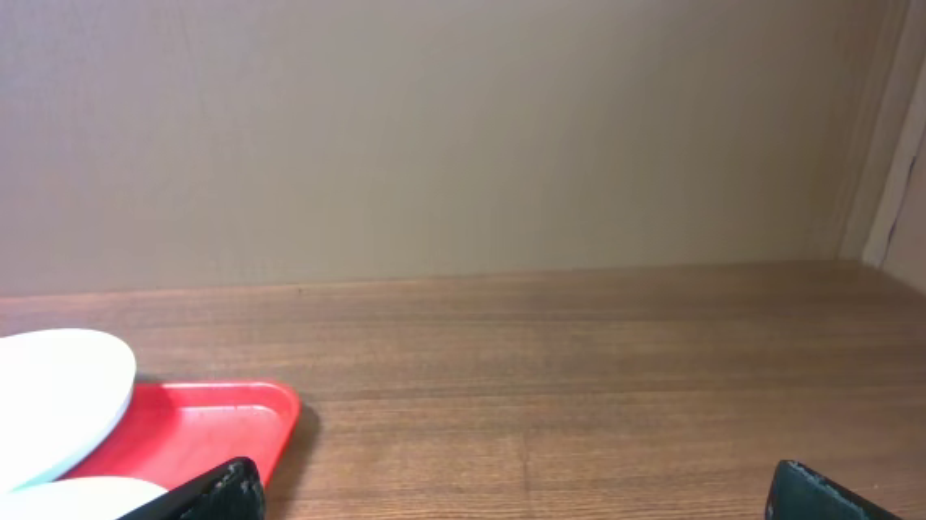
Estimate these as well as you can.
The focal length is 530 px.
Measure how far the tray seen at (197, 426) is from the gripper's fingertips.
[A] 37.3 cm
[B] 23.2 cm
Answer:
[A] 37.3 cm
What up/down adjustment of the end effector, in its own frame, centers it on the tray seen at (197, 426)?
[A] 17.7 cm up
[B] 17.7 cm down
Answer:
[B] 17.7 cm down
